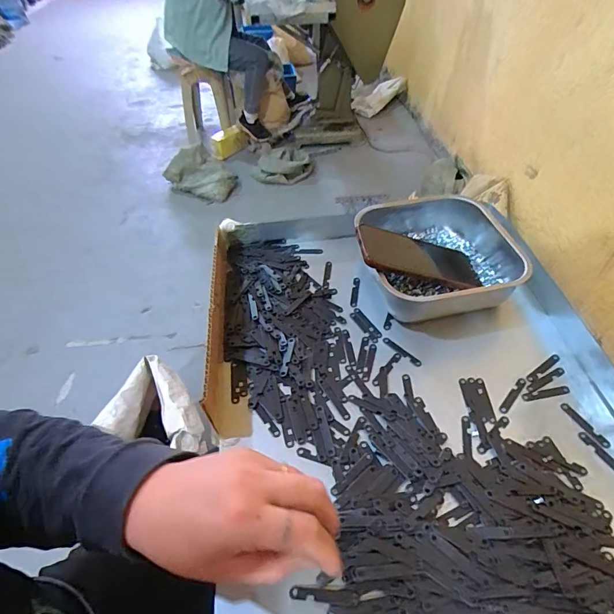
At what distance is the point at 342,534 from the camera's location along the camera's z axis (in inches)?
13.02

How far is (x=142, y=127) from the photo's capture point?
2573 millimetres

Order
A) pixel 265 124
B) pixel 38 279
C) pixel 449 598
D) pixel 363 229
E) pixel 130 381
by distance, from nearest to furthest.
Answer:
1. pixel 449 598
2. pixel 363 229
3. pixel 130 381
4. pixel 38 279
5. pixel 265 124

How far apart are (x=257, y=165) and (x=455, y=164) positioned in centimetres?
105.0

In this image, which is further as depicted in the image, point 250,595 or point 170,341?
point 170,341

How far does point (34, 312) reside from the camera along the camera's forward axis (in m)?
1.719

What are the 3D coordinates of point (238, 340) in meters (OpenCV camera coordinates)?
(-0.080, 0.039, 0.476)

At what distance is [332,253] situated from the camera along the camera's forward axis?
586mm

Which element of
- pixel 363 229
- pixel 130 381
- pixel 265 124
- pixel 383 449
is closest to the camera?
pixel 383 449

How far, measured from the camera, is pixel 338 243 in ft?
1.963

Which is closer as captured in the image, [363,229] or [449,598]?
[449,598]

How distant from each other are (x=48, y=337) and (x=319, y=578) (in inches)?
64.47

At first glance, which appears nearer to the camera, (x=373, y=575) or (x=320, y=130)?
(x=373, y=575)

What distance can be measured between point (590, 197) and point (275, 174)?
1521 millimetres

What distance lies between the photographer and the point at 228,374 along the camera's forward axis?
45.6 cm

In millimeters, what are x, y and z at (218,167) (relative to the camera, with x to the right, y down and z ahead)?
(-478, -760, 2224)

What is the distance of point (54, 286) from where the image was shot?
6.065 ft

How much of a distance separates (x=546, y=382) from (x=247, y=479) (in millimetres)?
354

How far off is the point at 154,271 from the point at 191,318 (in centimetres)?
38.4

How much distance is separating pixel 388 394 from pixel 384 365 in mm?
37

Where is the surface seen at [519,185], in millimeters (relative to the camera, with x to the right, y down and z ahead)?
(936, -536, 1809)

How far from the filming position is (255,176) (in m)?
2.307

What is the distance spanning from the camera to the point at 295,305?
1.682 feet
